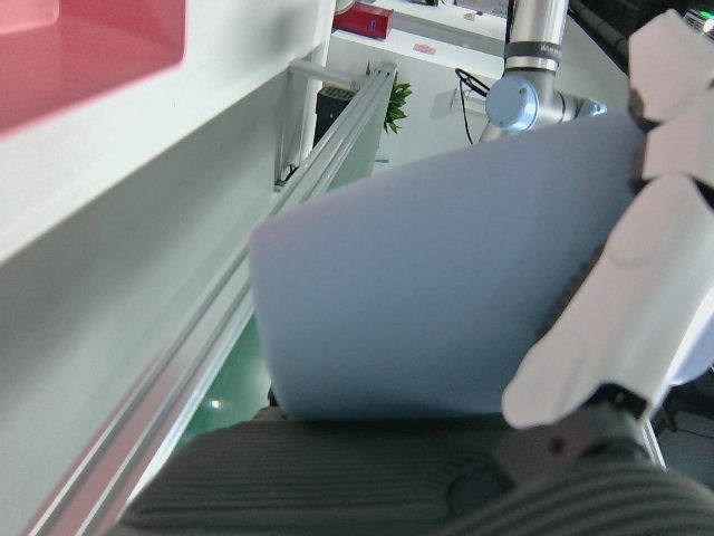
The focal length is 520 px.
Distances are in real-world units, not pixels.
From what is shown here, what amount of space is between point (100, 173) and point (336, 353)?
19.05 inches

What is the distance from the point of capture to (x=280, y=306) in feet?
0.377

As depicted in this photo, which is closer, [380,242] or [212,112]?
[380,242]

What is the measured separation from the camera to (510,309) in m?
0.104

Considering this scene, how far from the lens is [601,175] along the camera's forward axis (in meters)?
0.101

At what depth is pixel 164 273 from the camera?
76.4 centimetres

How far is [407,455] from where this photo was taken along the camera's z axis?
9.2 centimetres

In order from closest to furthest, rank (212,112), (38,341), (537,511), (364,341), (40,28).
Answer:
(537,511) → (364,341) → (40,28) → (38,341) → (212,112)

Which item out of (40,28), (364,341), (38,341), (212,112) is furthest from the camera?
(212,112)

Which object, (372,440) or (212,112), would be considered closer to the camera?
(372,440)

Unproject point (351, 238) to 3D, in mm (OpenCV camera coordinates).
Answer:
(-1, -7, 113)

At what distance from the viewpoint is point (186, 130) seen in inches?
26.24

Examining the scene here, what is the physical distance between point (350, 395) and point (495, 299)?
38 mm

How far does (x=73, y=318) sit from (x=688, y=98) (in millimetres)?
620

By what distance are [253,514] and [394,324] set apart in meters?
0.046

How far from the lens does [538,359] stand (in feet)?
0.254

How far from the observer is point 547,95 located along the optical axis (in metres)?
0.789

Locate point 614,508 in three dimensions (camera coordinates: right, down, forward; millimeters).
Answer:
(30, 28, 60)

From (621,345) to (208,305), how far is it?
1.376 feet

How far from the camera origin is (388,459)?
8.8cm

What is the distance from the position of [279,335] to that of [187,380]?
306 mm

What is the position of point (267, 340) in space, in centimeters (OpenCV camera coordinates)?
(-2.1, 1.5, 11.7)
